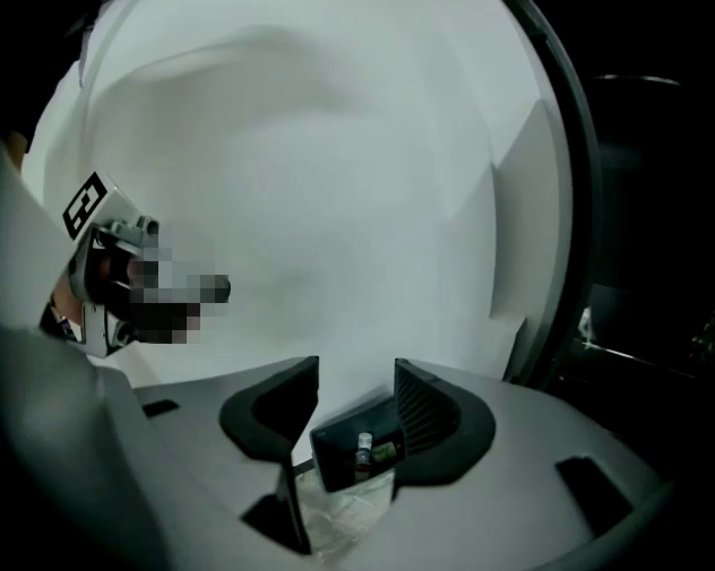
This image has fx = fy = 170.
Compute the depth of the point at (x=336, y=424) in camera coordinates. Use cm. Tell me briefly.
The point at (x=336, y=424) is at a depth of 38.9 centimeters.
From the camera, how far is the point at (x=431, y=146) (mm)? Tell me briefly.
The range from the camera to the point at (x=431, y=146) is 394 millimeters.
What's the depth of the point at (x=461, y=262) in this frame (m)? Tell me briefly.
Looking through the camera, the point at (x=461, y=262) is about 0.490 meters away.
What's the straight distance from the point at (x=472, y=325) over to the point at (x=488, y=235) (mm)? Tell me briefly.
The 3D distance between the point at (x=472, y=325) and the point at (x=488, y=235) comes to 303 millimeters.
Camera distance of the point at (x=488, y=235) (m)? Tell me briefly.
In this image, the depth of the point at (x=488, y=235) is roughly 0.398 meters.
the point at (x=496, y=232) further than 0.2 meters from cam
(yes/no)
yes
